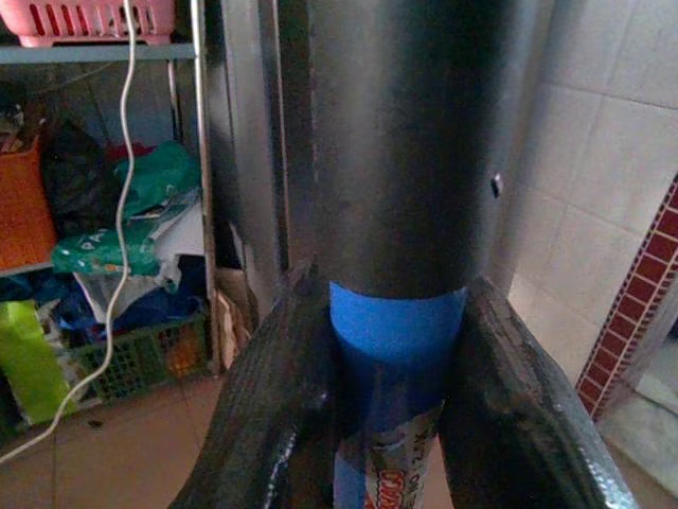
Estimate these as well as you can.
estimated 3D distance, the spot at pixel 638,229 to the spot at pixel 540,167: 23.0 centimetres
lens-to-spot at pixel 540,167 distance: 93.5 centimetres
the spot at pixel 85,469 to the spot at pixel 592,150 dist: 124.0 centimetres
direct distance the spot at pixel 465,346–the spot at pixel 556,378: 1.4 centimetres
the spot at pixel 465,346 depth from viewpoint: 6.9 centimetres
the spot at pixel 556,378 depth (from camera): 6.2 centimetres
